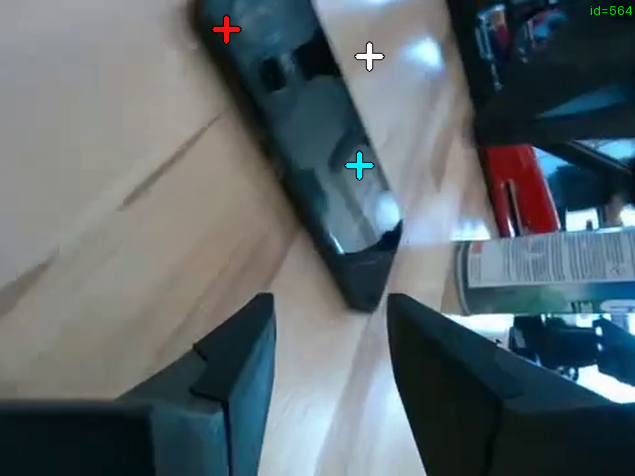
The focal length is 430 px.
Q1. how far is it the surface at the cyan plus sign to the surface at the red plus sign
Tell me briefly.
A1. Estimated: 8.6 cm.

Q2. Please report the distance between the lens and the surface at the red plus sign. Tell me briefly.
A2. The camera is 13.2 cm from the surface at the red plus sign.

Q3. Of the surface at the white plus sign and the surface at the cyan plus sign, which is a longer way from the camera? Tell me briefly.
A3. It would be the surface at the white plus sign.

